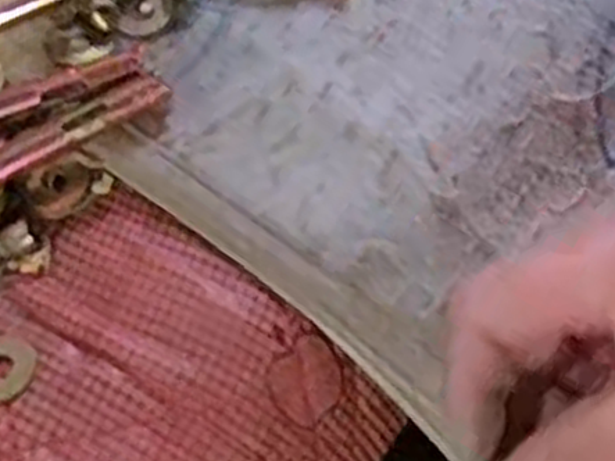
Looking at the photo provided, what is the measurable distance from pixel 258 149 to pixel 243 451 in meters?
0.085

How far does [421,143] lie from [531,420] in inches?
3.36

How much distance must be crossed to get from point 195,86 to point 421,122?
6.9 cm

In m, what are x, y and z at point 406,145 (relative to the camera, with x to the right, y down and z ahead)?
(0.029, -0.025, 0.309)

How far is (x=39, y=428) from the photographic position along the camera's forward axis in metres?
0.285

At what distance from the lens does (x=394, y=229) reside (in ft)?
0.982

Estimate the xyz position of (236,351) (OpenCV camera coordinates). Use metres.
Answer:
(-0.019, 0.033, 0.292)

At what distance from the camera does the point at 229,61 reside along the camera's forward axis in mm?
327

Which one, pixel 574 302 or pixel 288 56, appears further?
pixel 288 56

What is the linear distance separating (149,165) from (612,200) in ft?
0.462

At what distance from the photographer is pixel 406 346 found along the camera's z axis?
0.298 metres

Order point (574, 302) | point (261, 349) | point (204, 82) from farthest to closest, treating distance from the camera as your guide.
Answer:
point (204, 82)
point (261, 349)
point (574, 302)

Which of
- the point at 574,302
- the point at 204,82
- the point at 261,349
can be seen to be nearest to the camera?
the point at 574,302

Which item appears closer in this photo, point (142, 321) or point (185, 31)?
point (142, 321)

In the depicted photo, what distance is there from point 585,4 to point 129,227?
15.5 centimetres

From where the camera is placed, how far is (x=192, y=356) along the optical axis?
0.957 ft

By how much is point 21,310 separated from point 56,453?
0.045 m

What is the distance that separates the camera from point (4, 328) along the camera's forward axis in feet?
0.993

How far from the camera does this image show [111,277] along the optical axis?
12.03 inches

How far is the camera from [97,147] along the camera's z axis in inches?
12.54

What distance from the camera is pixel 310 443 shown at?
0.300m

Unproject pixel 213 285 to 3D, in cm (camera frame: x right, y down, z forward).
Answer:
(-2.6, 1.5, 29.9)
